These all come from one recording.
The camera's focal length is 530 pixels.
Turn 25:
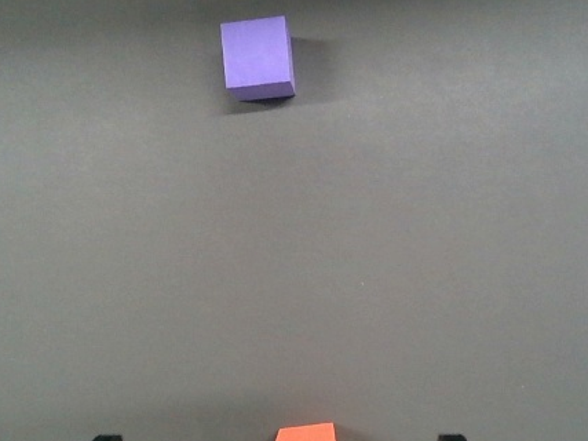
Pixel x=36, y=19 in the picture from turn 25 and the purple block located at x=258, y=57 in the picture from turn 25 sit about 10 in from each other.
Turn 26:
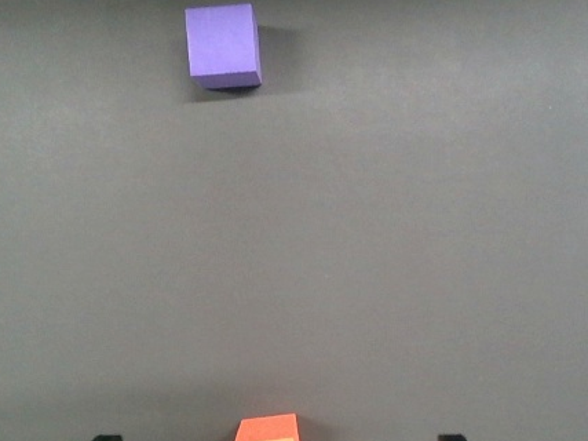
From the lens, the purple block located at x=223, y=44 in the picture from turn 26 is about 20 in away.
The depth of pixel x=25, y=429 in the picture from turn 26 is 23 in.
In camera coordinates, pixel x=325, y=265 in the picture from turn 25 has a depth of 22 in.
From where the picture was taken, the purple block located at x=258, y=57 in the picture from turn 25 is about 20 in away.
